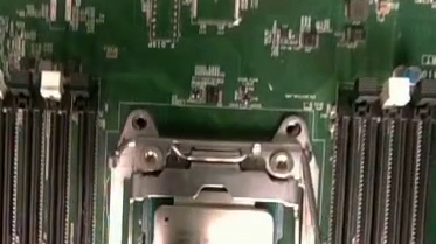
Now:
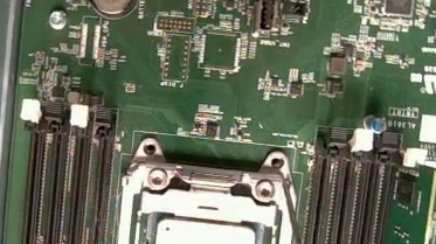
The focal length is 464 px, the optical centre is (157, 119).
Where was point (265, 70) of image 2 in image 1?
[272, 21]
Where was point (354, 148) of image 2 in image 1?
[387, 103]
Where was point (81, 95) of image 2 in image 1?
[54, 64]
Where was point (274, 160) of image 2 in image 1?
[289, 127]
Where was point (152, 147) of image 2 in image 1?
[142, 121]
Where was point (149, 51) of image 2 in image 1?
[131, 8]
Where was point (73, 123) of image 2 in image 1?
[44, 95]
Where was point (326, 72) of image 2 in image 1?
[344, 19]
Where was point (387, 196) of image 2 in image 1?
[429, 160]
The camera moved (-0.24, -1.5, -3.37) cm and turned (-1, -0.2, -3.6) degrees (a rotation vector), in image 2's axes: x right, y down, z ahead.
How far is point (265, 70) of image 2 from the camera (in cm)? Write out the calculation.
Same point in image 1: (272, 21)
Lens distortion: small
With the camera's turn undone = (272, 21) rotated by (1, 0.2, 3.6) degrees = (280, 20)
Shift in y = 20 − 70 = -50 px
Pixels from centre = 20 − 119 = -99 px
Depth = (focal length × move down − pixels from centre × move ahead) / shift = (464 × (-1.5) − (-99) × (-3.37)) / (-50) = (-696 − 333.63) / (-50) = -1029.63 / (-50) = 20.6 cm
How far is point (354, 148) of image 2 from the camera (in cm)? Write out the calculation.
Same point in image 1: (387, 103)
Lens distortion: small
With the camera's turn undone = (387, 103) rotated by (1, 0.2, 3.6) degrees = (390, 109)
Shift in y = 109 − 148 = -39 px
Pixels from centre = 109 − 119 = -10 px
Depth = (focal length × move down − pixels from centre × move ahead) / shift = (464 × (-1.5) − (-10) × (-3.37)) / (-39) = (-696 − 33.7) / (-39) = -729.7 / (-39) = 18.7 cm
